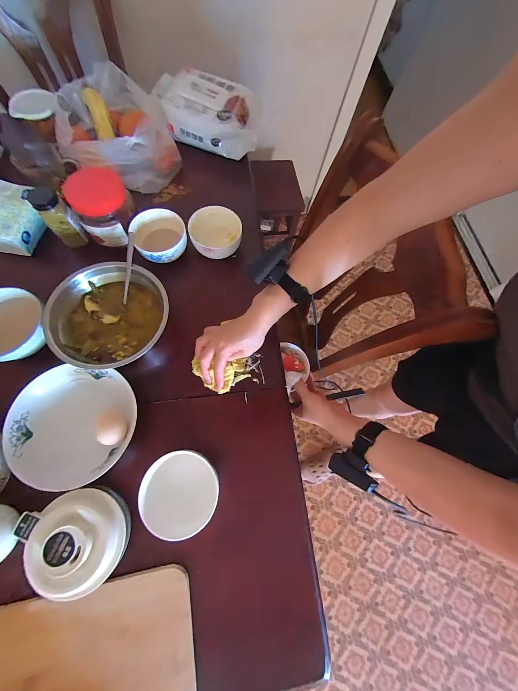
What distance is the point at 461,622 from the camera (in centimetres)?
101.2

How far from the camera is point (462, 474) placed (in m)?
0.291

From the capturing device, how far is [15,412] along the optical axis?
37.2 cm

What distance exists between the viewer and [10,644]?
0.307m

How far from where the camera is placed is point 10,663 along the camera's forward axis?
0.304m

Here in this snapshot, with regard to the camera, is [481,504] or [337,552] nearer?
[481,504]

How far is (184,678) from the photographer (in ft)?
1.027

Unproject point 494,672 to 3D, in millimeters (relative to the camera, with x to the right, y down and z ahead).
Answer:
(961, 1334, 972)

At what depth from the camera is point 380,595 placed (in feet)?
3.319

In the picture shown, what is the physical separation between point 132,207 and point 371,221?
0.444 metres

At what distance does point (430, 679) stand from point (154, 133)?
2.026m

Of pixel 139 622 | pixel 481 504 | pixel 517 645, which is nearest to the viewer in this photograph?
pixel 481 504

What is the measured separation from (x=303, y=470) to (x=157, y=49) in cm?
182.2

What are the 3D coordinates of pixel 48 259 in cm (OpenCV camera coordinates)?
(-46.0, -18.7, 52.0)

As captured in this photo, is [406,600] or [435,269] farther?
[406,600]

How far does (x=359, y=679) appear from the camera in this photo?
3.029 ft

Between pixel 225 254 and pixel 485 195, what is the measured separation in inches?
15.55

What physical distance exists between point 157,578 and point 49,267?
0.631 metres

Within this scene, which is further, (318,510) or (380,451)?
(318,510)

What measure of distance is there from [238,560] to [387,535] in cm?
107.3

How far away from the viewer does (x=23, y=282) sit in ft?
1.698

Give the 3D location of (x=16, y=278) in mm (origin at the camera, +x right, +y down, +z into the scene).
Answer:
(-516, -142, 506)

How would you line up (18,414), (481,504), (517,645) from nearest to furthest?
(481,504) → (18,414) → (517,645)
